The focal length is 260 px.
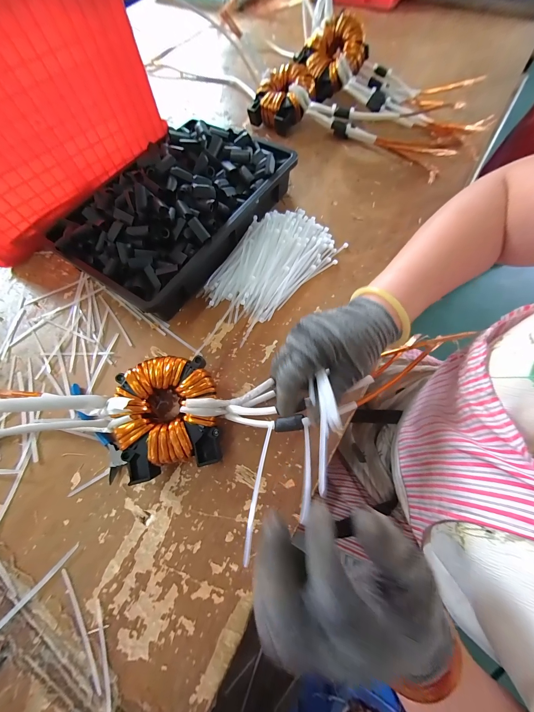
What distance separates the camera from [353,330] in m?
0.219

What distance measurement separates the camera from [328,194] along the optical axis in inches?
18.96

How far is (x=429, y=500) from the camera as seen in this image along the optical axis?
0.801ft

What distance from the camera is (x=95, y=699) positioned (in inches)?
9.32

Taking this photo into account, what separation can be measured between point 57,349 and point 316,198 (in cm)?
50.1

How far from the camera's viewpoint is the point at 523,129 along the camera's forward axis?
107.0cm

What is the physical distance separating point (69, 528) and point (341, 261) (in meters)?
0.510

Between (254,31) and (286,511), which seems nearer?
(286,511)

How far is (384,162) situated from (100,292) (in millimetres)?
582

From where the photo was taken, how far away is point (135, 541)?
288 mm

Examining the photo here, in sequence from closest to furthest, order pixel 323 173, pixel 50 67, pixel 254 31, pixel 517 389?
pixel 517 389
pixel 50 67
pixel 323 173
pixel 254 31

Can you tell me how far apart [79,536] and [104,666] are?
11.8cm

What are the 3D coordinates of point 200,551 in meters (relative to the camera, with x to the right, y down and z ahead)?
(-0.072, 0.213, 0.281)

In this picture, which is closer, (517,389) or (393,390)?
(517,389)

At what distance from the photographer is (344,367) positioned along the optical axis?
220mm

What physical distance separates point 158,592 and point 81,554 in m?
0.096

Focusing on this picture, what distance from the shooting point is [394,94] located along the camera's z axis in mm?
581

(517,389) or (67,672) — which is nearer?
(517,389)

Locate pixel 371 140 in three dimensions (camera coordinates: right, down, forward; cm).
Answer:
(20.8, -42.9, 51.4)

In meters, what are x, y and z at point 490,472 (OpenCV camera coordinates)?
(0.164, 0.085, 0.189)

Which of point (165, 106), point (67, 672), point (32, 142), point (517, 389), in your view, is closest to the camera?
point (517, 389)

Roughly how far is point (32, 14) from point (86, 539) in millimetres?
603

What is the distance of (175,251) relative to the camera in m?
0.365
